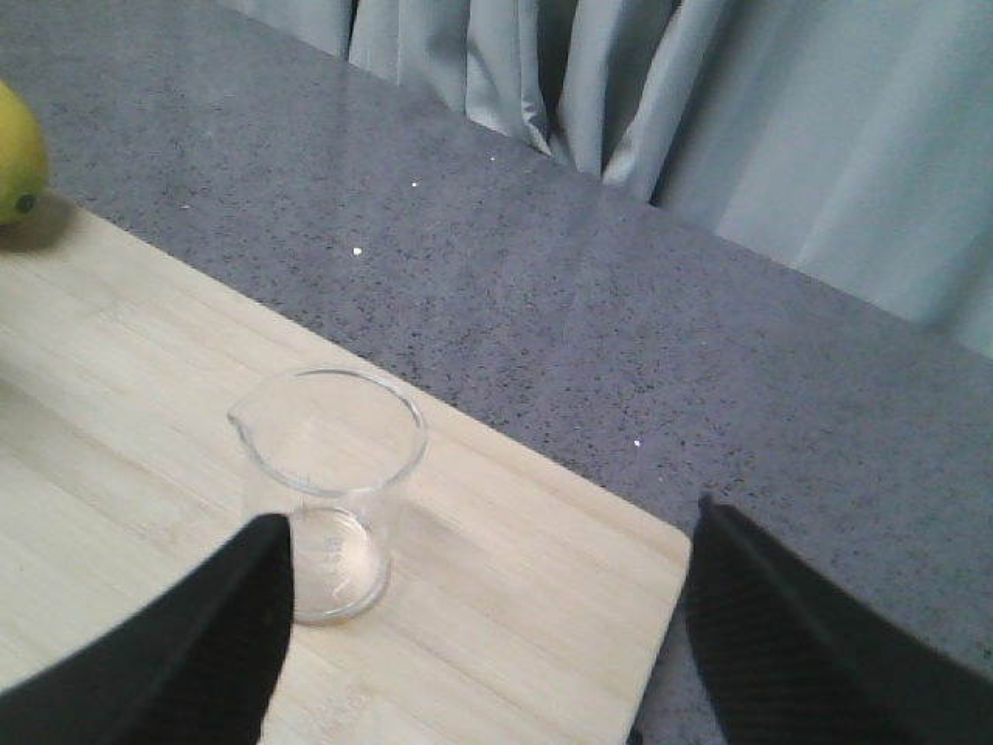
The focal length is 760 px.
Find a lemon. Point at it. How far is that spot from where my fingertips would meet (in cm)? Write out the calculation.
Where the fingertips would meet: at (506, 562), depth ≈ 11.7 cm
Lemon: at (20, 154), depth ≈ 31.1 cm
Ahead = object depth - fingertip depth = 31.1 - 11.7 = 19.4 cm
Right of the fingertips ≈ -19.6 cm
Down from the fingertips ≈ -11.3 cm
Straight-line distance = √(ahead² + right² + down²) = √(19.4² + (-19.6)² + (-11.3)²) = 29.8 cm
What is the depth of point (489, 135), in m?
0.606
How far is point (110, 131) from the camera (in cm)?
46.6
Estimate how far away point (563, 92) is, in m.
0.582
